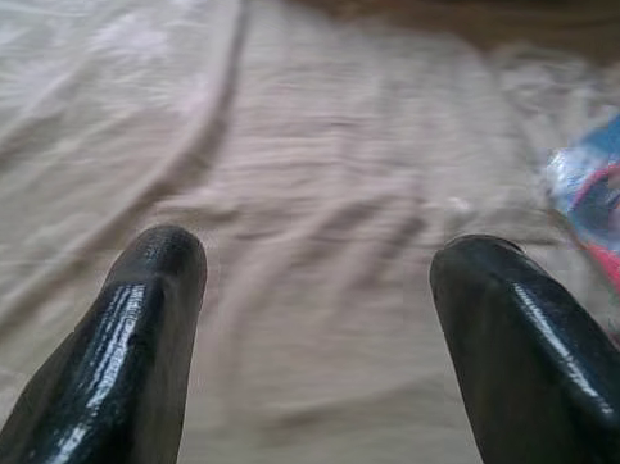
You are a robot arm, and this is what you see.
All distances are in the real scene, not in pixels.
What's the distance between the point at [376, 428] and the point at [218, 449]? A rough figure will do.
8 cm or so.
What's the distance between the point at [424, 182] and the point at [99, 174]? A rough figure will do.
25 cm or so.
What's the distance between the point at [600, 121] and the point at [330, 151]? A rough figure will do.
28 cm or so.
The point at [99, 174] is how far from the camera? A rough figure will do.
Roughly 37 cm.
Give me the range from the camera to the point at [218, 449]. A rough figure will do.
Roughly 26 cm from the viewpoint.
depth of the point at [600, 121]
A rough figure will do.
51 cm, roughly.
